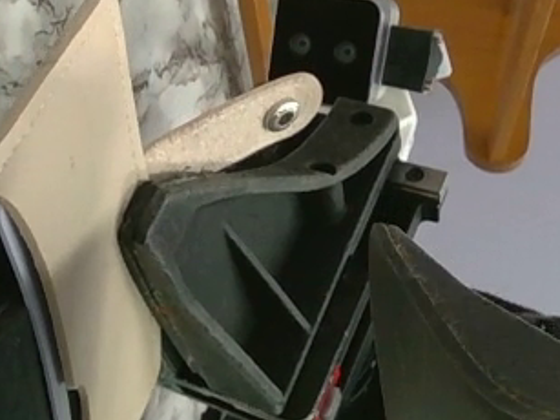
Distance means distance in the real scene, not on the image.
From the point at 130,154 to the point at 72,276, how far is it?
3.4 centimetres

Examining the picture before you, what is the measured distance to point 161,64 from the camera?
32.0cm

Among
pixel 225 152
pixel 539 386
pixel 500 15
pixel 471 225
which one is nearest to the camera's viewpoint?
pixel 539 386

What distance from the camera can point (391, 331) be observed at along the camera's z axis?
119 mm

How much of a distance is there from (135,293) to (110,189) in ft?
0.10

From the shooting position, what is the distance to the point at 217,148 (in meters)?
0.18

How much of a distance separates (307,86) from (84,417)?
96 millimetres

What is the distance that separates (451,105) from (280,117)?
15.77 inches

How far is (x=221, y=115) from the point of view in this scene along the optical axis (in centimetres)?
17.6

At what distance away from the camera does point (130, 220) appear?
155mm

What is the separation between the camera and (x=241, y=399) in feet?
0.69

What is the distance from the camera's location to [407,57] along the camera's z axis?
0.29 meters

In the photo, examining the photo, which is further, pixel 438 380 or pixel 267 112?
pixel 267 112

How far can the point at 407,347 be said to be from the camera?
4.20 inches

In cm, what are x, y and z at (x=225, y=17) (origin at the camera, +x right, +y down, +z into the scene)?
(-2.8, -9.9, 40.0)

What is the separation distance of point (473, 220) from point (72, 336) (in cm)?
60.8

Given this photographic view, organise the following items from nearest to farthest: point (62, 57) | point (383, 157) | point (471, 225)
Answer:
point (62, 57) < point (383, 157) < point (471, 225)

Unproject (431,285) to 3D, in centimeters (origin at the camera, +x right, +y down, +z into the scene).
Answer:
(2.1, 1.0, 10.9)

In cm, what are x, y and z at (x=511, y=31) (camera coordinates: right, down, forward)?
(13.1, -10.1, 44.0)

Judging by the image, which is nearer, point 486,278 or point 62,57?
point 62,57

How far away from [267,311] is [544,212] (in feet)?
1.75

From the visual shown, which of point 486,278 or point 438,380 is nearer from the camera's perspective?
point 438,380

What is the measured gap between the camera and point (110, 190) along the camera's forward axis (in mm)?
149
